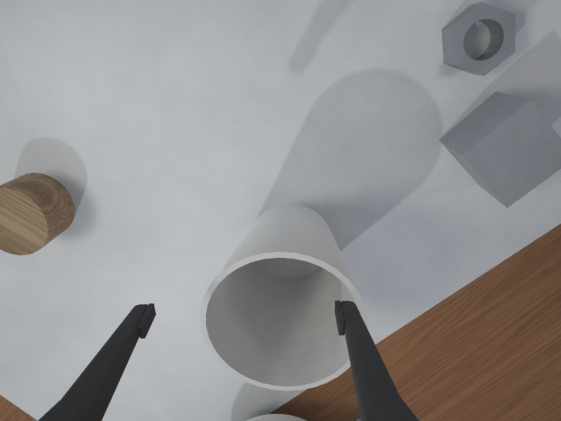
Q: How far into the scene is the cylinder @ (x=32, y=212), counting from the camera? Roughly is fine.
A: ~25 centimetres.
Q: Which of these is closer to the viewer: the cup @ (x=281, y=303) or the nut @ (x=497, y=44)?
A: The nut.
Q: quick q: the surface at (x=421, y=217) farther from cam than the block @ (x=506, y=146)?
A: Yes.
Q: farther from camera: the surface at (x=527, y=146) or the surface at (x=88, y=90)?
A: The surface at (x=88, y=90).
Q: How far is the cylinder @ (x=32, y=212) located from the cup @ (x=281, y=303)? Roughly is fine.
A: ~17 centimetres.
